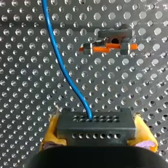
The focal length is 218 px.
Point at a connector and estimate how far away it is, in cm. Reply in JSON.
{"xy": [96, 123], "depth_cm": 12.4}
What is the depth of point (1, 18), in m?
0.327
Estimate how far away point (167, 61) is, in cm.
29.5
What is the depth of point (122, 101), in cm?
33.0
